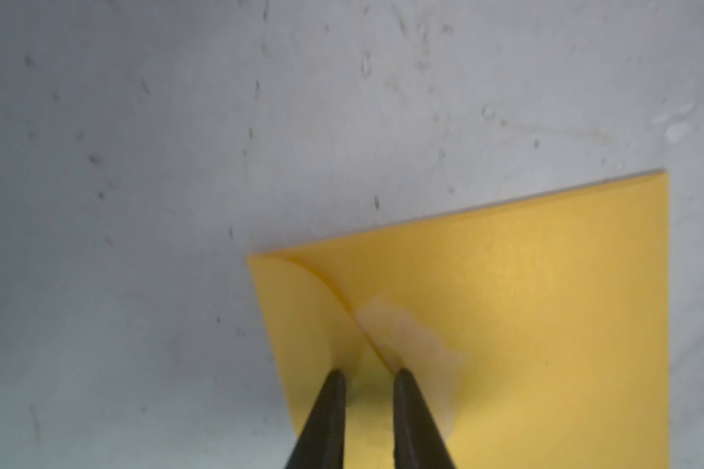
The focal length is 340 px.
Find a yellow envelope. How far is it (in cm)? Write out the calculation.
Pixel: (512, 299)
Edges: (270, 339), (667, 337)
Apparent size = √((667 - 270)² + (339 - 337)²) = 397 px
Actual size ≈ 11.2 cm
Depth = focal length · actual size / apparent size = 340 · 11.2 / 397 = 9.6 cm
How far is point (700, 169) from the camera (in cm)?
8.6
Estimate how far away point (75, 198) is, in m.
0.086
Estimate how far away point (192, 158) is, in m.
0.084
